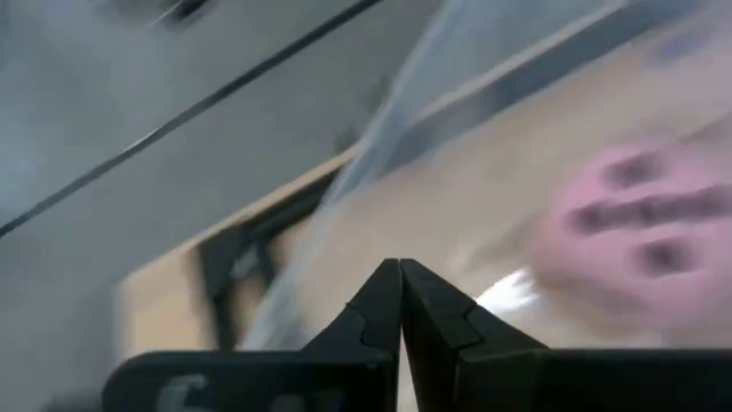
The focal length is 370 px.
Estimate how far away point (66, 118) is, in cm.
216.2
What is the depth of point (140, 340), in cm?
34.1
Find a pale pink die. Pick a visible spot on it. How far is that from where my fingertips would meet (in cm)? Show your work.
Where the fingertips would meet: pixel (402, 274), depth ≈ 11.0 cm
Pale pink die: pixel (631, 247), depth ≈ 18.0 cm
Ahead = object depth − fingertip depth = 18.0 − 11.0 = 7.0 cm
Right of the fingertips ≈ 11.9 cm
Down from the fingertips ≈ 0.0 cm
Distance = √(ahead² + right² + down²) = √(7.0² + 11.9² + 0.0²) = 13.8 cm
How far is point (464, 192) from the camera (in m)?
0.305
